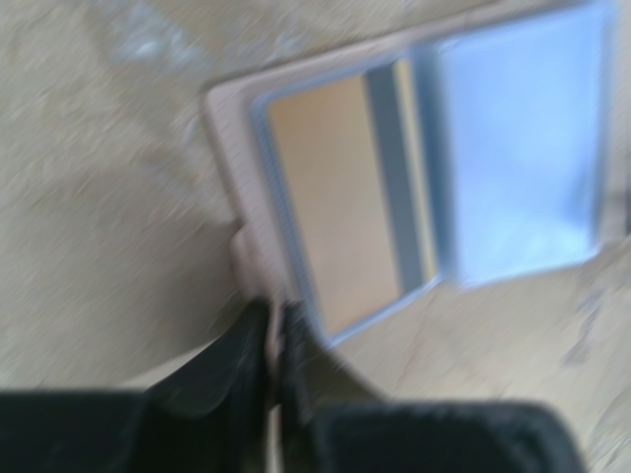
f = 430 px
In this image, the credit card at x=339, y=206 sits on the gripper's right.
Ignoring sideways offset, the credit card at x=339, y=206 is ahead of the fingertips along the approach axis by 0.03 meters.
